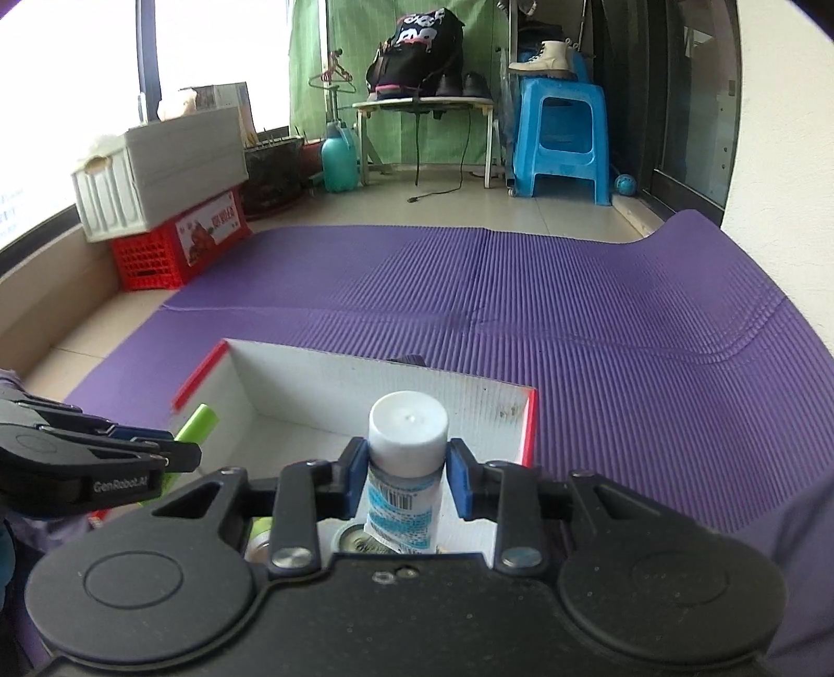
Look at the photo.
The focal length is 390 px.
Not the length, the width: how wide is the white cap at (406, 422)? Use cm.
Looks like 2.6 cm.

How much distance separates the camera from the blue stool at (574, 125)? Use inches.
Looks like 43.6 in.

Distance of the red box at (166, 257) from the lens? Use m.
It's about 0.731 m away.

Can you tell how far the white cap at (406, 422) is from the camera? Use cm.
It's 12.6 cm away.

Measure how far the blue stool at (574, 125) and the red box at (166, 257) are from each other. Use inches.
Estimated: 52.1 in.

